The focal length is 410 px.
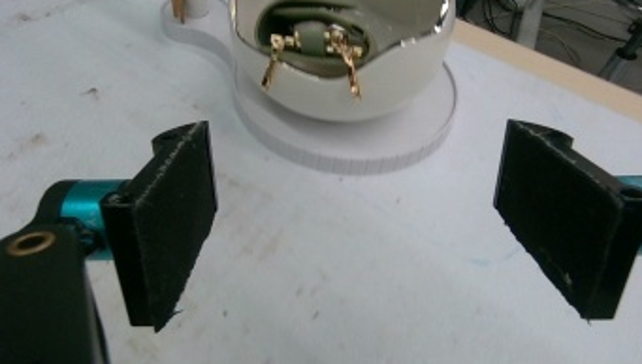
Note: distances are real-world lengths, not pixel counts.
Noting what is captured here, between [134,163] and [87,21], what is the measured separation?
0.565 feet

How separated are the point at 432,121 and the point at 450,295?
0.120 meters

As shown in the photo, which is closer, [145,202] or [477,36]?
[145,202]

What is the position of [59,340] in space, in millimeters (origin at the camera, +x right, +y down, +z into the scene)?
(-32, 19, 50)

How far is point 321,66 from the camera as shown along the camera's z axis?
21.1 centimetres

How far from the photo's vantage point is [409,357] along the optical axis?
20.0cm

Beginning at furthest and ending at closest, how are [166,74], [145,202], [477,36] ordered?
[477,36] → [166,74] → [145,202]

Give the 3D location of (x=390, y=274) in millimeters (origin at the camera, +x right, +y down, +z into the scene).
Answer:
(38, 50, 225)

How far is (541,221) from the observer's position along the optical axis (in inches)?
3.72

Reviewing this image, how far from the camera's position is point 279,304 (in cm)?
20.9

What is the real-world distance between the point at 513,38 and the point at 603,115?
4.884 ft

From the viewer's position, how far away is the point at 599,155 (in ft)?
0.973

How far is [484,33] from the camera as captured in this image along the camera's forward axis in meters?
0.418

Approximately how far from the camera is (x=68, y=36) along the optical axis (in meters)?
0.324

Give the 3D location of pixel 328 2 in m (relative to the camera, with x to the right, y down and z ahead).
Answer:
(0.005, -0.126, 0.285)

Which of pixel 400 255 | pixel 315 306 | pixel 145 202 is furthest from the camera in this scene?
pixel 400 255

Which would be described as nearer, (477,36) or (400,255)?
(400,255)

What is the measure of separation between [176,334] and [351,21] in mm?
223

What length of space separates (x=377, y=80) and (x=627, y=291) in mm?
187

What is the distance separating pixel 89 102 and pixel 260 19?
5.23 inches

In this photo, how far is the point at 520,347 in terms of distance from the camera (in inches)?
8.17

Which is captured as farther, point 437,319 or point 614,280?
point 437,319

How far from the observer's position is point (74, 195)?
83mm
